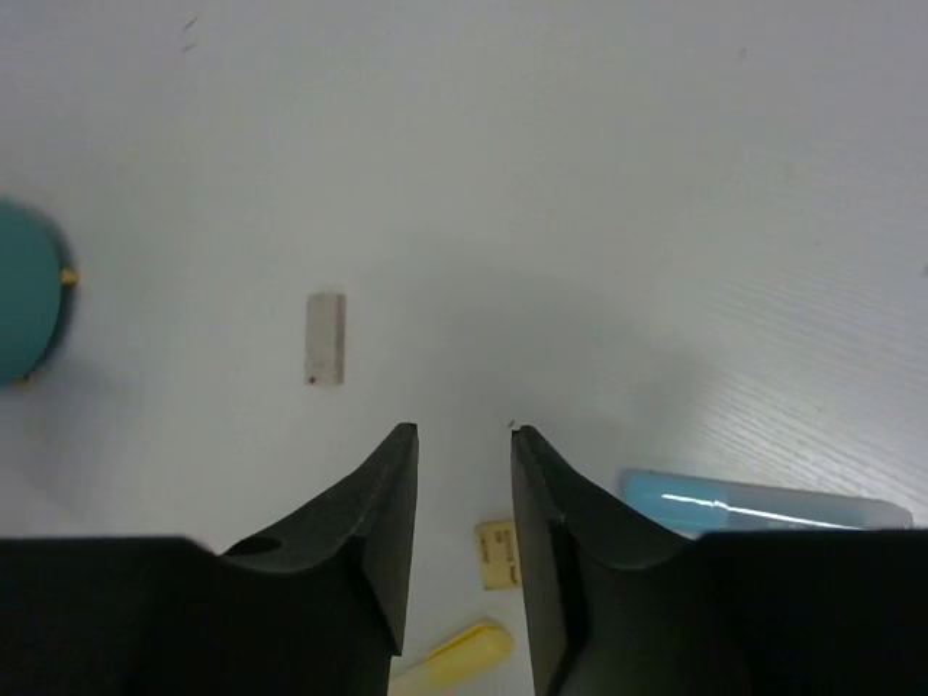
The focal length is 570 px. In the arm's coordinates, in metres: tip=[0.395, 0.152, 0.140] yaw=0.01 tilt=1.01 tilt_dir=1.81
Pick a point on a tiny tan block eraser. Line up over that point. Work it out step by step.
Tiny tan block eraser: pixel (498, 544)
Spot straight below the gripper: (568, 429)
Error right in the image ≈ -0.036 m
Error up in the image ≈ -0.058 m
Image right, in the arm's axes = (cos(yaw), sin(yaw)) = (cos(0.01), sin(0.01)) = (1.000, 0.010)
Image up, in the arm's axes = (-sin(yaw), cos(yaw)) = (-0.010, 1.000)
Move = error right * image right + error up * image up = -0.036 * (1.000, 0.010) + (-0.058) * (-0.010, 1.000) = (-0.035, -0.058) m
New position = tip + move = (0.395, 0.152) + (-0.035, -0.058) = (0.360, 0.094) m
Distance to move = sqrt((-0.035)^2 + (-0.058)^2) = 0.068 m
Lined up before moving (within 0.02 m)? 0.068 >= 0.02, so no
